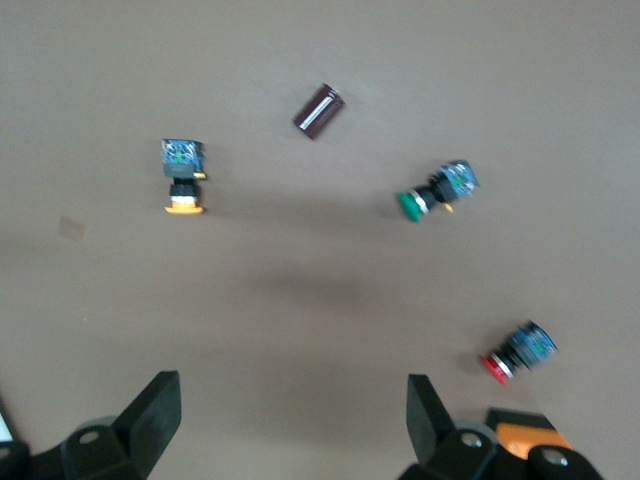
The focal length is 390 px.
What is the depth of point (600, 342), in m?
0.468
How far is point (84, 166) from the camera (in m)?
0.436
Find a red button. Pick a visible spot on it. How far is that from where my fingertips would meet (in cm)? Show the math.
Where the fingertips would meet: at (297, 382), depth ~ 16.4 cm
Red button: at (519, 352), depth ~ 44.9 cm
Ahead = object depth - fingertip depth = 44.9 - 16.4 = 28.5 cm
Right of the fingertips ~ 24.1 cm
Down from the fingertips ~ 7.0 cm
Distance = sqrt(ahead**2 + right**2 + down**2) = sqrt(28.5**2 + 24.1**2 + 7.0**2) = 38.0 cm
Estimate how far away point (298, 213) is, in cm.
44.2
